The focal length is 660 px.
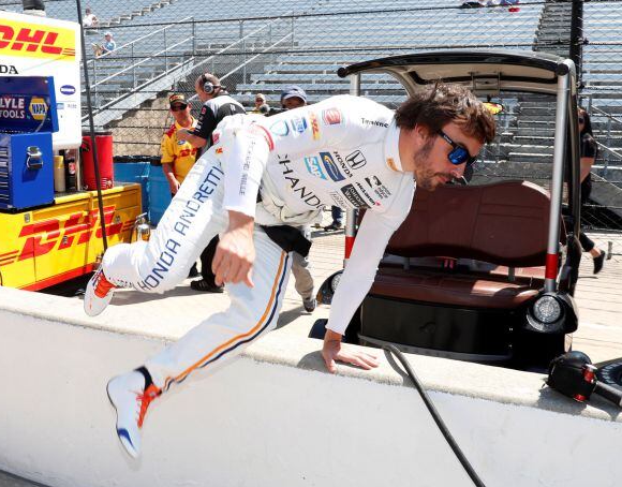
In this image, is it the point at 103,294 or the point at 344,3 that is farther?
the point at 344,3

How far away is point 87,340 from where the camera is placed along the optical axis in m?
2.68

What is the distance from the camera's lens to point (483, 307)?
327cm

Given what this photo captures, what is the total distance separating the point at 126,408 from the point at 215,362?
13.1 inches

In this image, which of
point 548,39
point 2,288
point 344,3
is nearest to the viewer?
point 2,288

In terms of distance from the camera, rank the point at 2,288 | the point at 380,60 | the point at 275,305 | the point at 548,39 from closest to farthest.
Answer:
the point at 275,305
the point at 2,288
the point at 380,60
the point at 548,39

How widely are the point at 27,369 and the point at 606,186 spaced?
821cm

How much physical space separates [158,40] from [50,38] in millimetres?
10643

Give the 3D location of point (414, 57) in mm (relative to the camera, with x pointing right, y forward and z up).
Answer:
(581, 3683, 1045)

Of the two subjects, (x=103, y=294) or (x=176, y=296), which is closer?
(x=103, y=294)

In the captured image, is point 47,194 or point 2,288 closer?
point 2,288

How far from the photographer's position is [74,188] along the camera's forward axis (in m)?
5.95

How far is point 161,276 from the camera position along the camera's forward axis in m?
2.34

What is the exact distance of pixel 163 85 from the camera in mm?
13790

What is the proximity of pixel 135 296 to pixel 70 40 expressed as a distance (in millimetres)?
2615

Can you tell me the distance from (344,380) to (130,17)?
19.1 m

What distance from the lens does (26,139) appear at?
16.5ft

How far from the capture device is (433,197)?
3834mm

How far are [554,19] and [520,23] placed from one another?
0.91 metres

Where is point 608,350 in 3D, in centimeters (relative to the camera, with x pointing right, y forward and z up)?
(209, 459, -75)

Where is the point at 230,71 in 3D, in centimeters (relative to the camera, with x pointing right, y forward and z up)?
(-175, 1420, 373)

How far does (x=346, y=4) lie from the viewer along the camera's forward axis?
15.8 m

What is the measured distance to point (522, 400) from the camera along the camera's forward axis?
208cm
